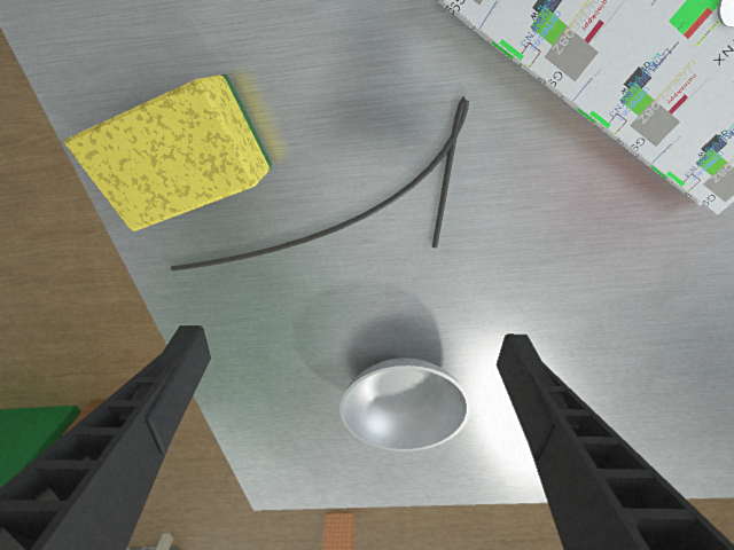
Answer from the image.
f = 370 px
Out of the bowl at pixel (405, 406) and the sponge at pixel (173, 152), which one is the farther away? -> the bowl
Of the spot at pixel (455, 417) and the spot at pixel (202, 59), which one is farther from the camera? -> the spot at pixel (455, 417)
Find the real distance, not the image one, between the sponge at pixel (173, 152) and the bowl at pixel (405, 406). -> 28.1 cm
Between the spot at pixel (725, 241) and the spot at pixel (177, 460), which is at greater depth? -> the spot at pixel (177, 460)
What's the depth to the spot at pixel (412, 84)? -> 21.0 cm
So is the spot at pixel (421, 108) further from the camera than 35 cm, would you say? Yes or no? -> no
